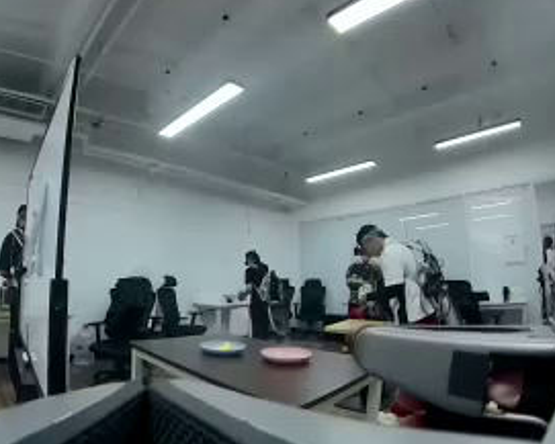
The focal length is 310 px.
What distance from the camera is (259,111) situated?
14.458 feet

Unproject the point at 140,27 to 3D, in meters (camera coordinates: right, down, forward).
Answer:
(-1.139, -1.880, 2.453)

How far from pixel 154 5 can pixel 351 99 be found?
2.93 meters

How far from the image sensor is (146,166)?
393.9cm

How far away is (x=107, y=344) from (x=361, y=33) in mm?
4046

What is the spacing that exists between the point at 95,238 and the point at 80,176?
0.84m

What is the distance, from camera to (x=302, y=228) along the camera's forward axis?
21.179 ft

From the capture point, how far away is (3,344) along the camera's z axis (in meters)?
2.24

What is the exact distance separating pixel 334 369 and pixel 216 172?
408.3cm

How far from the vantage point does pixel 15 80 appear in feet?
7.90

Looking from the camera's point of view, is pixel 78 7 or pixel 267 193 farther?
pixel 267 193

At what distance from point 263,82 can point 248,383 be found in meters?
3.53

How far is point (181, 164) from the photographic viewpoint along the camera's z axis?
4.43m

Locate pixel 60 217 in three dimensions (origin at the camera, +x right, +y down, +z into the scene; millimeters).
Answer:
(-424, -11, 510)

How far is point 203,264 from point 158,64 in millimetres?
2954

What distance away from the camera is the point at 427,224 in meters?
5.19

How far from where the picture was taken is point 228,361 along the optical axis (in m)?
1.38

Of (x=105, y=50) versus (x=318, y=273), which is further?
(x=318, y=273)

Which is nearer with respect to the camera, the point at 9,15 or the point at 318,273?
the point at 9,15

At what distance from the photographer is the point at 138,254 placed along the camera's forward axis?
382.6 cm

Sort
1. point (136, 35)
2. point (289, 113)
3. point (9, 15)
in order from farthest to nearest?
point (289, 113) → point (136, 35) → point (9, 15)

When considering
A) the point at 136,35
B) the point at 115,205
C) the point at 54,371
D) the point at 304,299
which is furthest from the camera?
the point at 304,299

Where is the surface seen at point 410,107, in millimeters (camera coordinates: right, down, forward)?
(2029, -1645, 4694)
